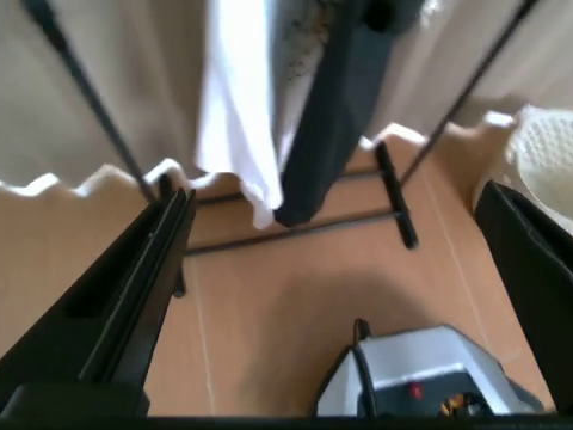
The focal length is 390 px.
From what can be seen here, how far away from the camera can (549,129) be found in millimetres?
1156

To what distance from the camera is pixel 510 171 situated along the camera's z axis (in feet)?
3.338

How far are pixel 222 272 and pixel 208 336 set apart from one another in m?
0.192

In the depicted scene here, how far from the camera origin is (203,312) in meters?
1.181

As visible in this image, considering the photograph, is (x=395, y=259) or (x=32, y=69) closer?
(x=32, y=69)

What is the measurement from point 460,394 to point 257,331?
57.3cm

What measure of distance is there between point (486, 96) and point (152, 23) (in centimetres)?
104.7

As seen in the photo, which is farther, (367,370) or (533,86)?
(533,86)

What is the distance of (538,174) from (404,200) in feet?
1.639

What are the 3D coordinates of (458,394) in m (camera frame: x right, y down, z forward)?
(0.414, 0.430, 0.900)

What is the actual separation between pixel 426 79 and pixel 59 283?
128.7cm

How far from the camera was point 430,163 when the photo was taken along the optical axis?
138.6 cm

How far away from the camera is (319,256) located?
1248 millimetres

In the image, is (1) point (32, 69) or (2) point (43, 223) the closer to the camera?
(1) point (32, 69)

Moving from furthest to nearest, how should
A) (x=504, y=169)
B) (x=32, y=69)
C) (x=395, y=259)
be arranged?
(x=395, y=259), (x=504, y=169), (x=32, y=69)

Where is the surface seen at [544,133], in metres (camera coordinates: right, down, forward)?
(0.817, -0.259, 1.173)

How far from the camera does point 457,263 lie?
4.086 ft

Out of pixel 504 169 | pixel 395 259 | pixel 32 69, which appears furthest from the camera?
pixel 395 259

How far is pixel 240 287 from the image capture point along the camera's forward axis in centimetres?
120.9

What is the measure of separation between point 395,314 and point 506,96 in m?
0.830

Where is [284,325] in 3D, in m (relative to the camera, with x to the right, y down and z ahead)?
(-0.003, 0.333, 1.173)

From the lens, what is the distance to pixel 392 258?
1249 millimetres

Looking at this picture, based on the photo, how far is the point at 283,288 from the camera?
1210 millimetres
